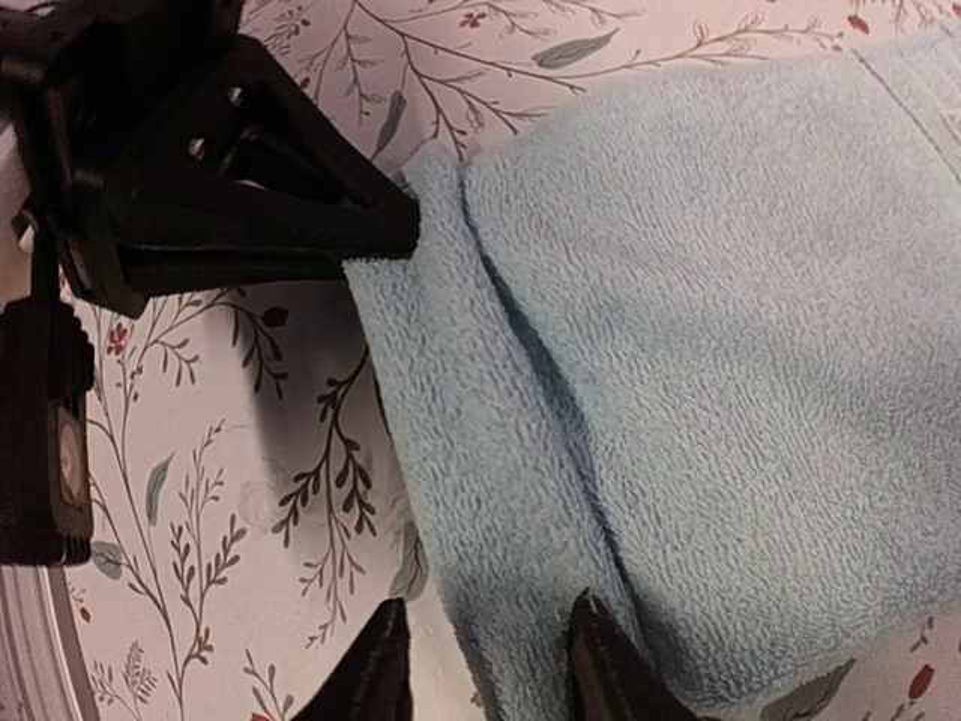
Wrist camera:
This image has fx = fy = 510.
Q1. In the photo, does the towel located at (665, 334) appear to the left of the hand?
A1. no

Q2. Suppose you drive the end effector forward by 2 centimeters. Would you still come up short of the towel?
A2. yes

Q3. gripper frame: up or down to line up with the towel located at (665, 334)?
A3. up

